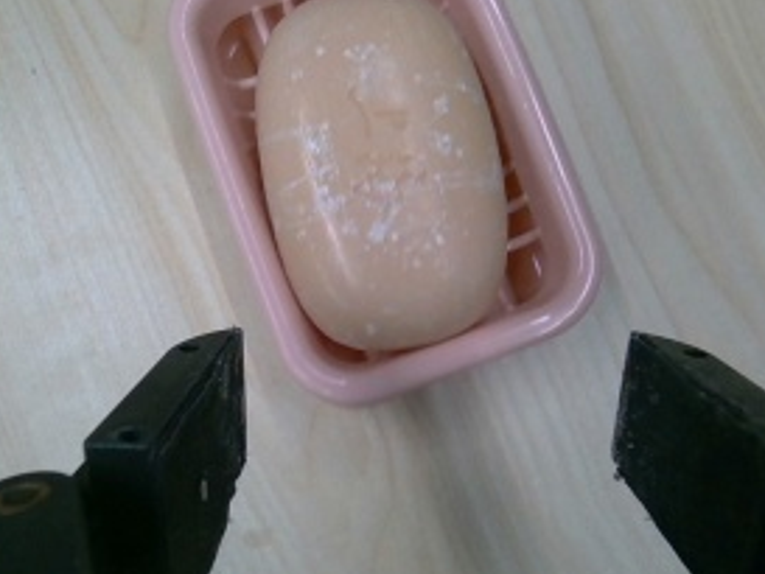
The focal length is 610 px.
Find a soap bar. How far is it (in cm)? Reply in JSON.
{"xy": [382, 177], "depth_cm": 14.1}
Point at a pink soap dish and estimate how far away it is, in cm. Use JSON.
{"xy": [222, 18], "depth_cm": 15.9}
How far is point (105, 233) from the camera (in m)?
0.18
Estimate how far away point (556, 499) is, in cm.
17.8
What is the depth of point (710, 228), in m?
0.18
